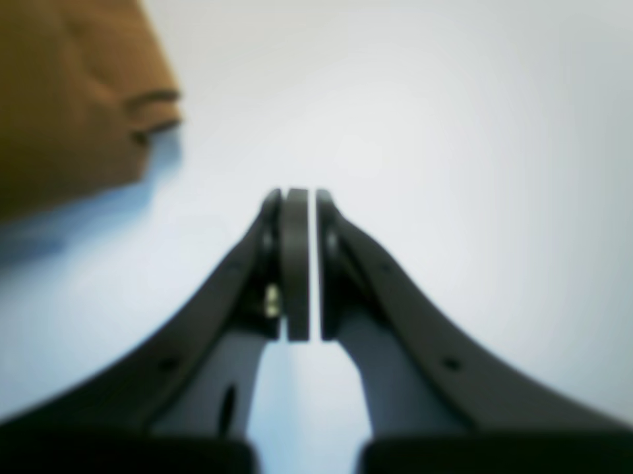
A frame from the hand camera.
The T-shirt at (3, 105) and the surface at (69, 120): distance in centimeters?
1.9 centimeters
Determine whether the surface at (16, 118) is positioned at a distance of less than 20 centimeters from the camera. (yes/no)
Yes
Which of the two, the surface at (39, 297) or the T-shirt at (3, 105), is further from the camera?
The surface at (39, 297)
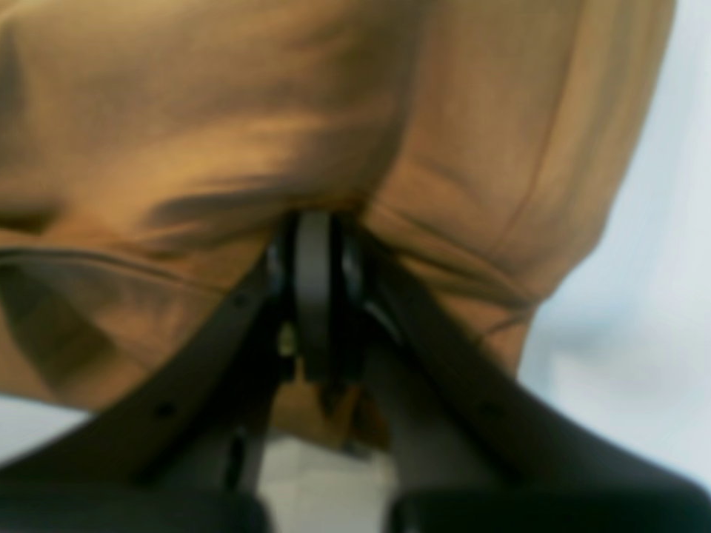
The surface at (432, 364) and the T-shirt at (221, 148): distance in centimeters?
8.1 centimeters
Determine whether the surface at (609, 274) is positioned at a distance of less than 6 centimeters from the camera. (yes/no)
No
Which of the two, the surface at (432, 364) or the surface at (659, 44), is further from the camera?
The surface at (659, 44)
